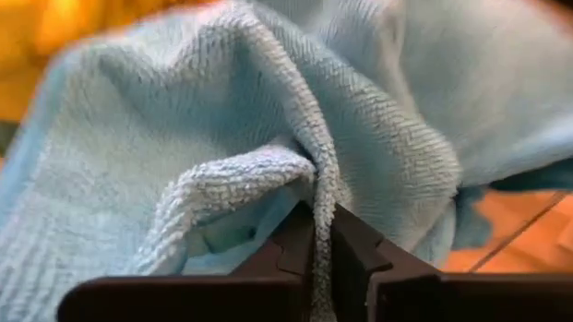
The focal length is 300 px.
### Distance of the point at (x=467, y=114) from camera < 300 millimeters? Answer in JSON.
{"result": true}

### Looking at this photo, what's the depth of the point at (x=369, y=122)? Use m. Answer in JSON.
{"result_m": 0.109}

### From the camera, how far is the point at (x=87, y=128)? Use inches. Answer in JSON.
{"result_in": 4.7}

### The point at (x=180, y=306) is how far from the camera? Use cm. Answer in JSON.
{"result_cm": 3.5}

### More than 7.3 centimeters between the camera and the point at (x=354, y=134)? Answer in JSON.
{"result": true}

